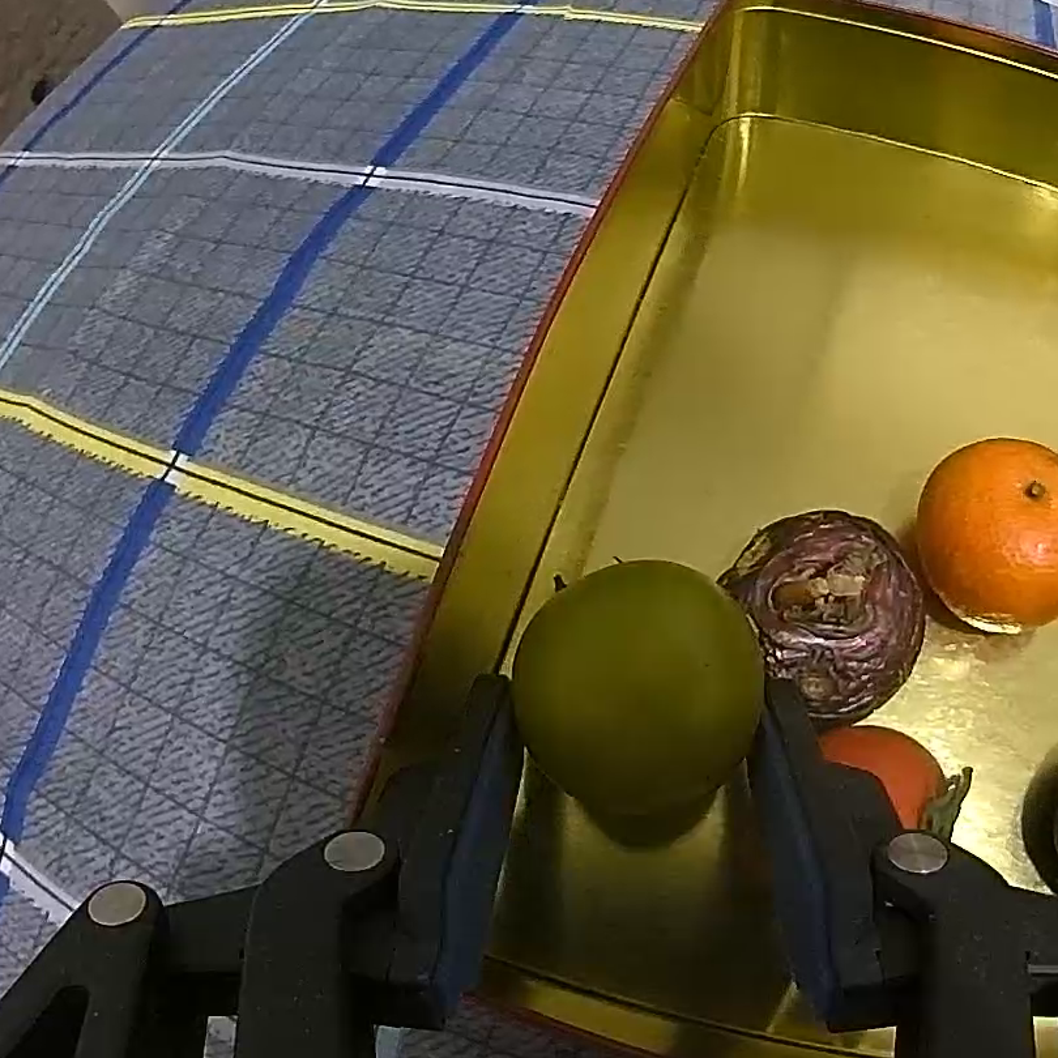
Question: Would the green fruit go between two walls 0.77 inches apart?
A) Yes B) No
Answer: B

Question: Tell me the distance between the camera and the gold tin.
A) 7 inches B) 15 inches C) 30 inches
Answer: A

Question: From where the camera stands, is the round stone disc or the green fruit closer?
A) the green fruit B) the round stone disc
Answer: A

